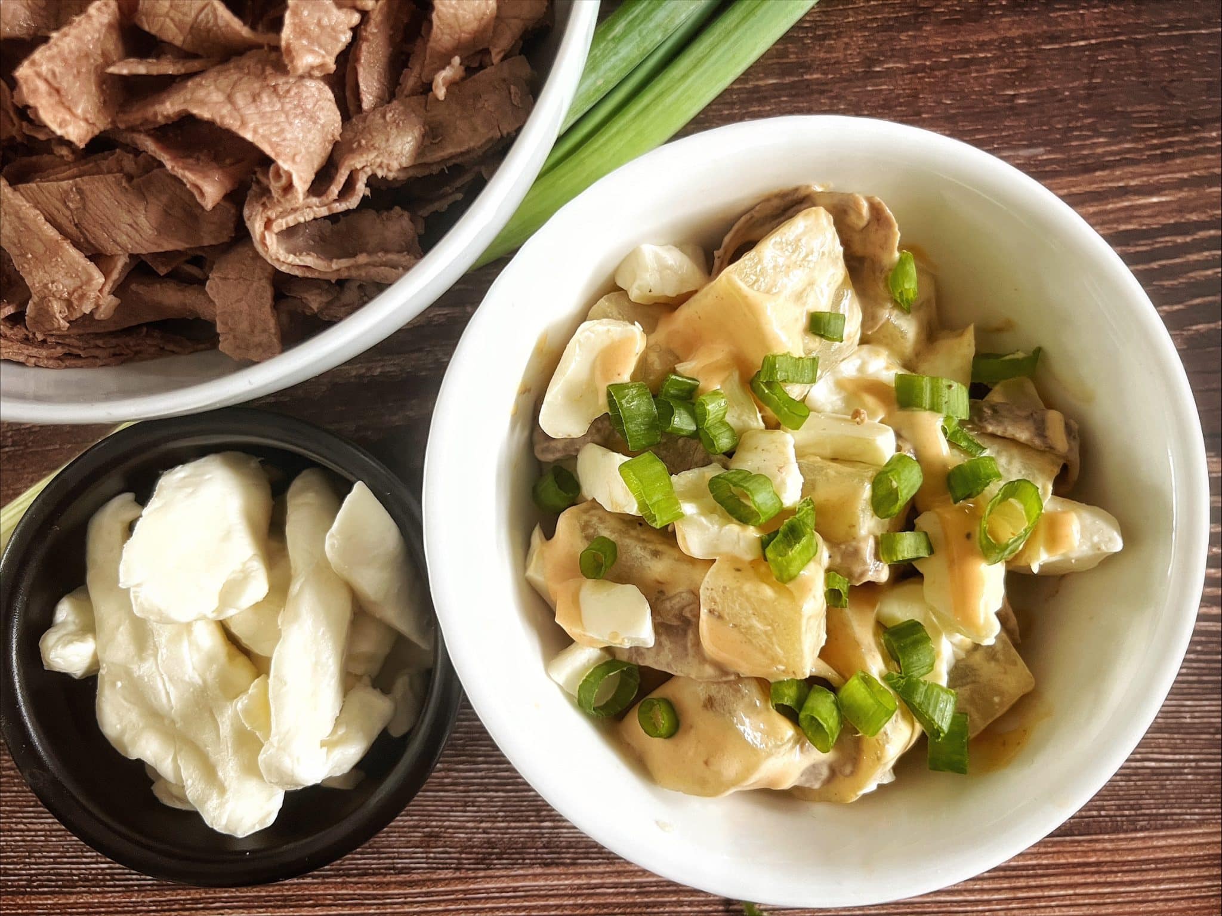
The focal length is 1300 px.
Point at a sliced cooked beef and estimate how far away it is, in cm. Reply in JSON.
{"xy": [256, 113], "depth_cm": 23.0}
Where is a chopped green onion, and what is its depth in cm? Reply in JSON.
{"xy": [1024, 531], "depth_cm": 23.4}
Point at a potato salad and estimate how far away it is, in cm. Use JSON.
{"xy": [795, 508], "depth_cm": 23.2}
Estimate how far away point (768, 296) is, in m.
0.234
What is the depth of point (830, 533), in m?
0.239
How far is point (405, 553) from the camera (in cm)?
27.7
